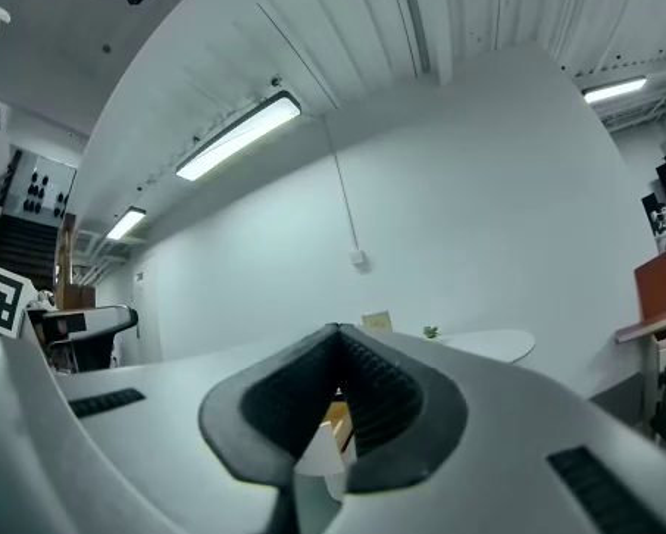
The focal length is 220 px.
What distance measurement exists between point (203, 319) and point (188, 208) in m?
1.446

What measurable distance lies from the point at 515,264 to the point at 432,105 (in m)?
1.224

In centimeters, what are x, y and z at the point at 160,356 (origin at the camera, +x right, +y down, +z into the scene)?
(-250.8, 142.7, 284.4)

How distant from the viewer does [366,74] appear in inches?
49.89

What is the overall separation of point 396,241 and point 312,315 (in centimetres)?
80.7

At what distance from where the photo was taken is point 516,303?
1065 mm

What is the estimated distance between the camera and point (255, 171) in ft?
6.622

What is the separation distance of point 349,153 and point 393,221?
0.651 m

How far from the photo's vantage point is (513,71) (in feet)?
3.059

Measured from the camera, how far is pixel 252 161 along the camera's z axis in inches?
80.74

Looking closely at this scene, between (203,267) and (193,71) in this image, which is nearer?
(193,71)

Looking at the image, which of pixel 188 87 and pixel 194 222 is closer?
pixel 188 87

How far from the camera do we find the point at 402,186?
53.91 inches

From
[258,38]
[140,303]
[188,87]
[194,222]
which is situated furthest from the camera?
[140,303]

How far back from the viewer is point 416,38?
3.137ft

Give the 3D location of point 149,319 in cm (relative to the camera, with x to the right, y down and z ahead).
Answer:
(-291.6, 97.0, 306.2)

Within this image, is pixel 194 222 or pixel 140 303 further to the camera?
pixel 140 303

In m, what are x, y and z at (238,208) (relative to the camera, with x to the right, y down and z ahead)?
(-0.956, -0.565, 2.092)

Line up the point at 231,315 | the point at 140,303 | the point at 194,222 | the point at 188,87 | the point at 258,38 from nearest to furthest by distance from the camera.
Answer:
the point at 258,38
the point at 188,87
the point at 231,315
the point at 194,222
the point at 140,303

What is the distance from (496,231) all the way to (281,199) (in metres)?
1.636

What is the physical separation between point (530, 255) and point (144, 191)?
3815 millimetres

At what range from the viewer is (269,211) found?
189.6cm

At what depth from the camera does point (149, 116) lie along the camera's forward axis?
122.9 centimetres
